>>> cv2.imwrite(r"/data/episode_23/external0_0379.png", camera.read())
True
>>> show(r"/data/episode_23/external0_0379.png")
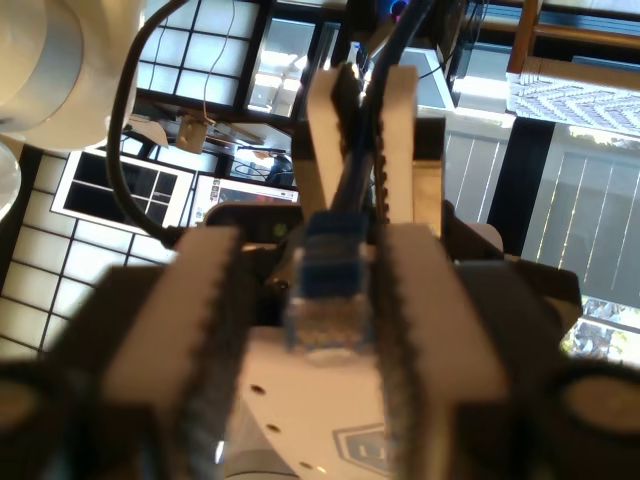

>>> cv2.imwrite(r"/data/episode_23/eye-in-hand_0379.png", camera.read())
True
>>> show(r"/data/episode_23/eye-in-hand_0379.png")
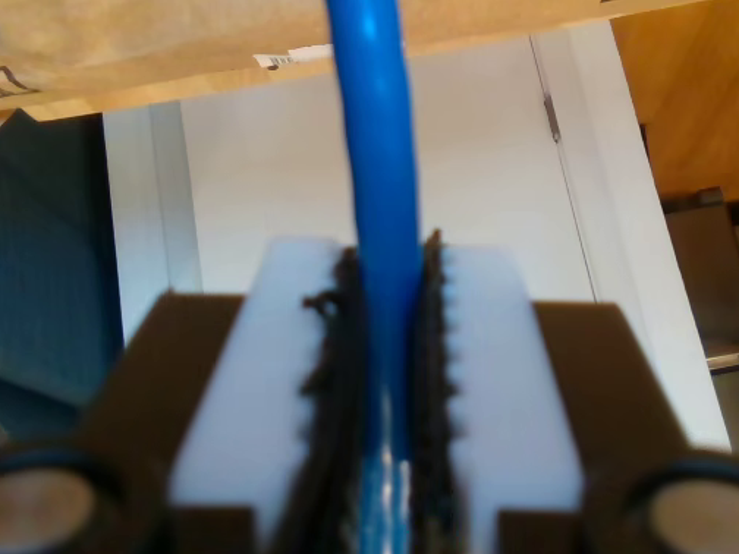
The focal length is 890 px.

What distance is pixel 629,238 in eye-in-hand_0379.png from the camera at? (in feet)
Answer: 6.1 feet
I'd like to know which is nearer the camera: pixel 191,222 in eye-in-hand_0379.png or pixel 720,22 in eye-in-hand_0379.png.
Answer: pixel 191,222 in eye-in-hand_0379.png
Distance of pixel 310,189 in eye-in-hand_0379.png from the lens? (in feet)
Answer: 6.4 feet
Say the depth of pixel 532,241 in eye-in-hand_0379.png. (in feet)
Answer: 5.9 feet
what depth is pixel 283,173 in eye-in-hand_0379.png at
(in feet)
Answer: 6.4 feet
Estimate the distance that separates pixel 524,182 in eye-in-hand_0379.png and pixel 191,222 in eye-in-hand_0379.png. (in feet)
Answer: 2.3 feet
